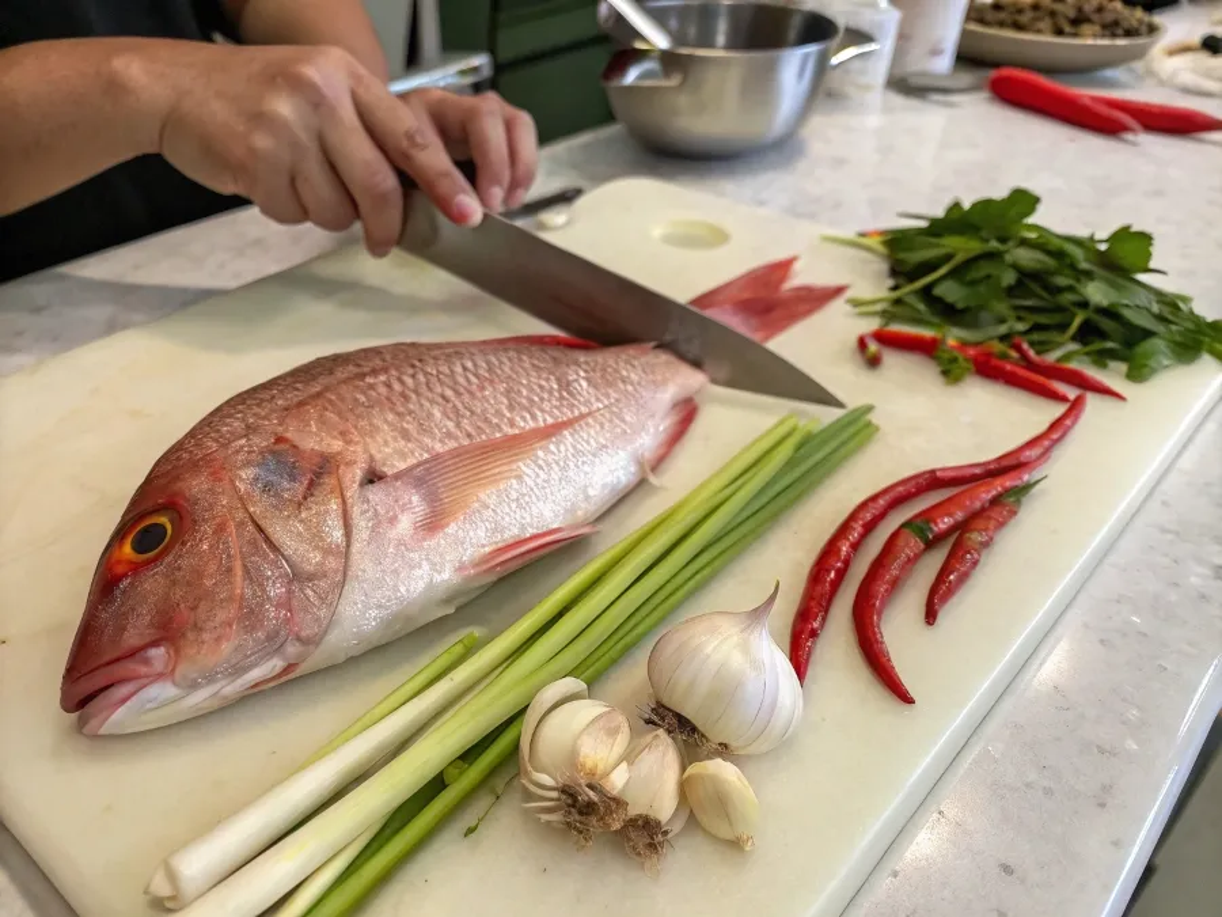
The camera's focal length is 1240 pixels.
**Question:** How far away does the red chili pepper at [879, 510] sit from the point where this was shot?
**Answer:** 44 centimeters

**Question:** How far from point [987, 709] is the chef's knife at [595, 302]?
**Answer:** 24 centimeters

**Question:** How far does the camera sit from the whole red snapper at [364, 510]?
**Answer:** 38 centimeters

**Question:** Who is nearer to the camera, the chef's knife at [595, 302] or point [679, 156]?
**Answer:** the chef's knife at [595, 302]

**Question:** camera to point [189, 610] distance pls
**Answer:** 35 centimeters

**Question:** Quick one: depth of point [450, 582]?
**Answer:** 39 centimeters

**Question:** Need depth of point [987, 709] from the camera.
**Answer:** 39 centimeters

